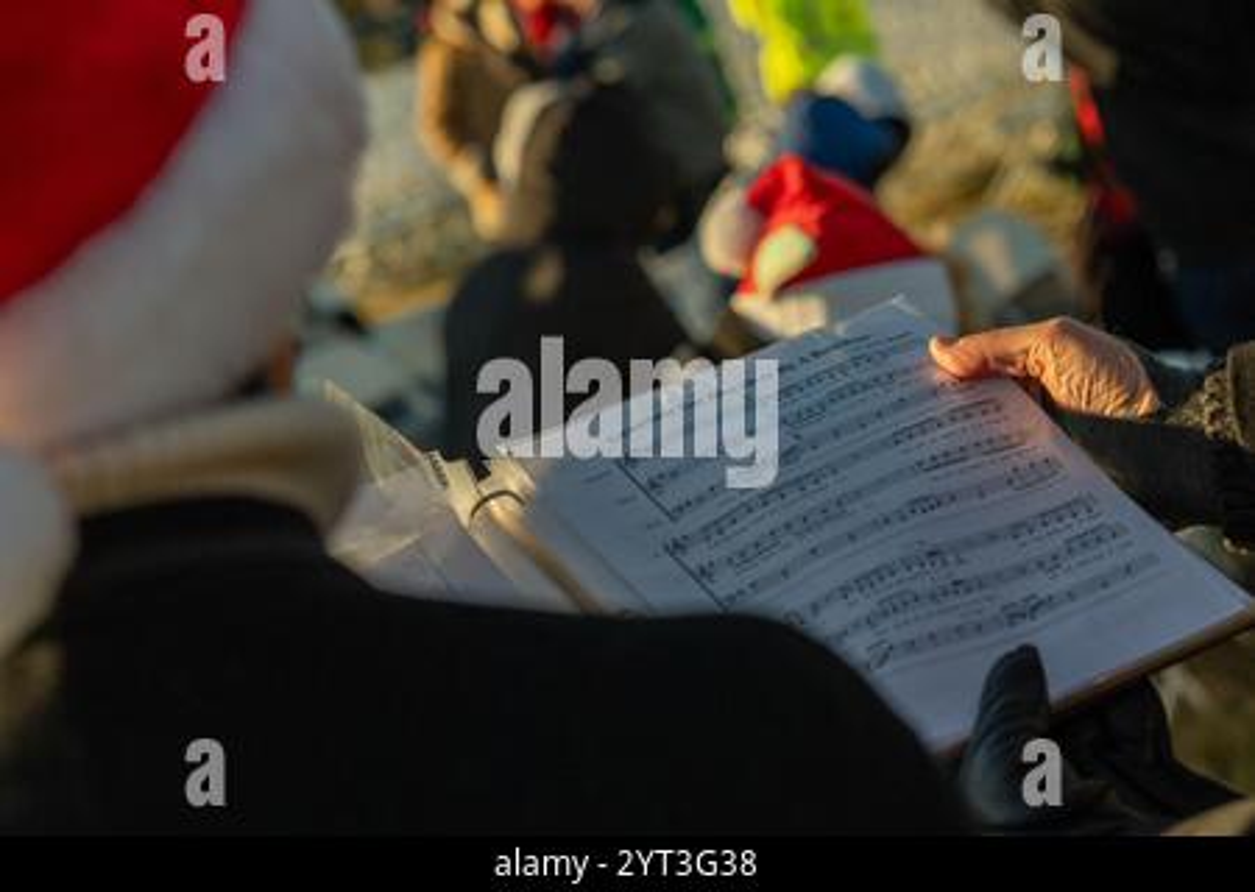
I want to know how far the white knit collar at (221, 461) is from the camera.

about 151.1 cm

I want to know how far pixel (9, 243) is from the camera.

about 150.1 cm

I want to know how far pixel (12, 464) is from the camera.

about 147.9 cm

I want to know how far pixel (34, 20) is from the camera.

about 150.5 cm

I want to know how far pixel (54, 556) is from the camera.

about 147.4 cm

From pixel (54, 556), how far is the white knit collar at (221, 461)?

about 10.3 cm

